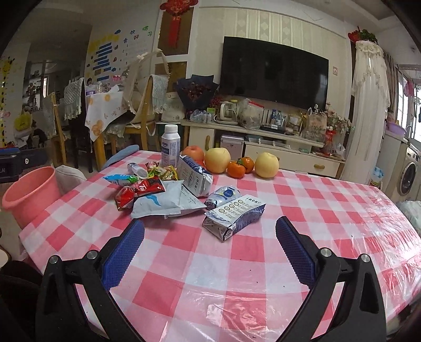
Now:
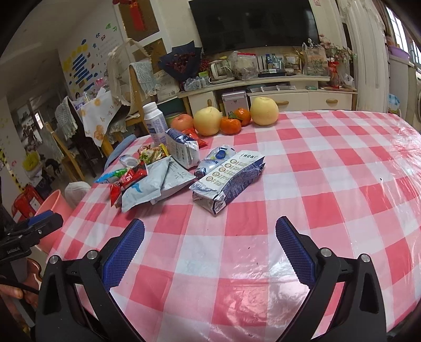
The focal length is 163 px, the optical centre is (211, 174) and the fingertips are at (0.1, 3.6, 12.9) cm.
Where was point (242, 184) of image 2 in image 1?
[246, 222]
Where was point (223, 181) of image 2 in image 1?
[234, 215]
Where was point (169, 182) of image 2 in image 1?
[182, 204]
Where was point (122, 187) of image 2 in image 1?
[136, 194]
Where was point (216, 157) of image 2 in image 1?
[224, 194]
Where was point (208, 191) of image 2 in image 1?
[222, 220]
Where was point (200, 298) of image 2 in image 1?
[209, 306]
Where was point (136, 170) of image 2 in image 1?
[151, 183]
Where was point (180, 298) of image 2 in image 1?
[190, 305]
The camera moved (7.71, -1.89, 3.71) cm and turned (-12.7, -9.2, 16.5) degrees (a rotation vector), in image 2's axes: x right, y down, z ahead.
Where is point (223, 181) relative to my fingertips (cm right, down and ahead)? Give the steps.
Match in image 1: (234, 215)
Lens distortion: small
With the camera's turn undone = (234, 215) rotated by (12.7, 9.2, -16.5) degrees = (266, 167)
Parallax in x = 266 - 223 = 43 px
Pixels from centre = 266 - 211 = 55 px
Depth = (focal length * move right - pixels from centre * move ahead) / parallax = (163 * 7.71 - 55 * 3.71) / 43 = (1256.73 - 204.05) / 43 = 1052.68 / 43 = 24.5 cm
Right of the camera = (x - centre x) * depth / focal length = (223 - 211) * 24.5 / 163 = 1.8 cm
Down from the camera = (y - centre y) * depth / focal length = (181 - 174) * 24.5 / 163 = 1.1 cm
From the fingertips = (right, down, depth) - fingertips = (1.8, 1.1, 24.5) - (0.1, 3.6, 12.9) = (1.7, -2.5, 11.6) cm
Between the fingers? no
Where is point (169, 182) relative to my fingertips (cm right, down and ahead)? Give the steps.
Match in image 1: (182, 204)
Lens distortion: small
With the camera's turn undone = (182, 204) rotated by (12.7, 9.2, -16.5) degrees = (213, 171)
Parallax in x = 213 - 169 = 44 px
Pixels from centre = 213 - 211 = 2 px
Depth = (focal length * move right - pixels from centre * move ahead) / parallax = (163 * 7.71 - 2 * 3.71) / 44 = (1256.73 - 7.42) / 44 = 1249.31 / 44 = 28.4 cm
Right of the camera ~ -7.6 cm
Down from the camera ~ 1.5 cm
From the fingertips = (right, down, depth) - fingertips = (-7.6, 1.5, 28.4) - (0.1, 3.6, 12.9) = (-7.7, -2.1, 15.5) cm
Between the fingers? no
